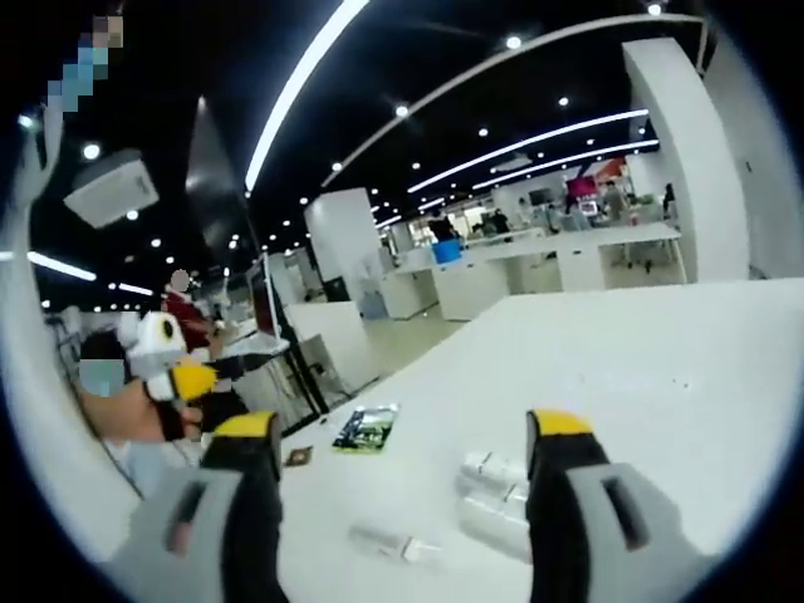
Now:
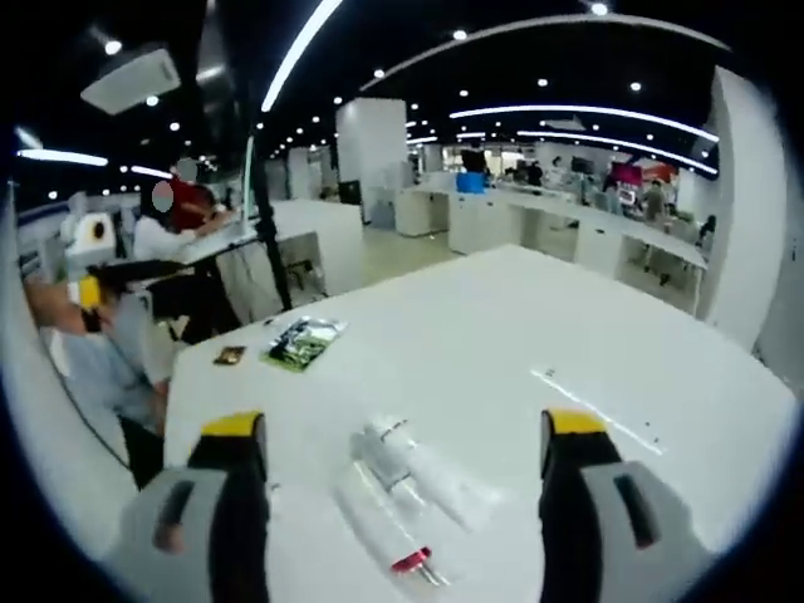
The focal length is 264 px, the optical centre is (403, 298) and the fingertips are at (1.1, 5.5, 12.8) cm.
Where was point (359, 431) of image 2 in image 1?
[458, 474]
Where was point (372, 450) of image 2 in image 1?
[477, 480]
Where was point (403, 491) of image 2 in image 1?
[513, 499]
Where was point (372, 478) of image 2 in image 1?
[488, 499]
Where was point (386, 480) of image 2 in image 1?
[500, 495]
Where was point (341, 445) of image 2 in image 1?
[447, 490]
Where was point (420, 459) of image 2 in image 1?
[515, 473]
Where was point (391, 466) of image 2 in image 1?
[498, 485]
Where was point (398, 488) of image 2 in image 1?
[510, 497]
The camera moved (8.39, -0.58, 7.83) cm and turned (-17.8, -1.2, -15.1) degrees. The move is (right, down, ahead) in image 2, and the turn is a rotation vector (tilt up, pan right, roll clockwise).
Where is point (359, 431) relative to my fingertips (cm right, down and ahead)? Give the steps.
In image 1: (458, 474)
Lens distortion: too large to triangulate
Depth ≈ 30.2 cm
Right of the camera ≈ -5.6 cm
Down from the camera ≈ 17.0 cm
Offset = (right, down, depth) - fingertips = (-5.6, 17.0, 30.2) - (1.1, 5.5, 12.8) = (-6.7, 11.5, 17.4) cm
Between the fingers? no
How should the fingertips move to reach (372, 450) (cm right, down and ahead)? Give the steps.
In image 1: (477, 480)
Lens distortion: too large to triangulate
Depth ≈ 25.1 cm
Right of the camera ≈ -3.4 cm
Down from the camera ≈ 16.5 cm
Offset = (right, down, depth) - fingertips = (-3.4, 16.5, 25.1) - (1.1, 5.5, 12.8) = (-4.5, 11.0, 12.3) cm
Between the fingers? no
